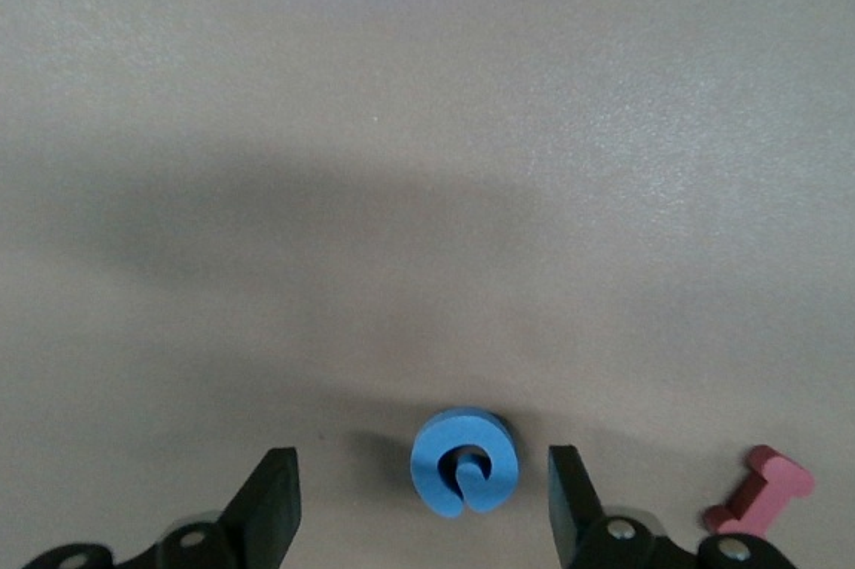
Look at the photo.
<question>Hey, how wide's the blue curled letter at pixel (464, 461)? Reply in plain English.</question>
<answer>Around 3.1 cm across.</answer>
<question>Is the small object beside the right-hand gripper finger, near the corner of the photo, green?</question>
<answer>No, it is pinkish red.</answer>
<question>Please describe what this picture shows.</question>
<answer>Two black gripper fingers are positioned above a plain greyish surface, with a blue letter G between them and a pinkish-red letter I at the lower right.</answer>
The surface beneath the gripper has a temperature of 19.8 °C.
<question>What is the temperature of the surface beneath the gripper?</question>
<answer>The temperature of the surface is 19.8 °C.</answer>
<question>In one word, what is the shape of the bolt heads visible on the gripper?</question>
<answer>Round</answer>
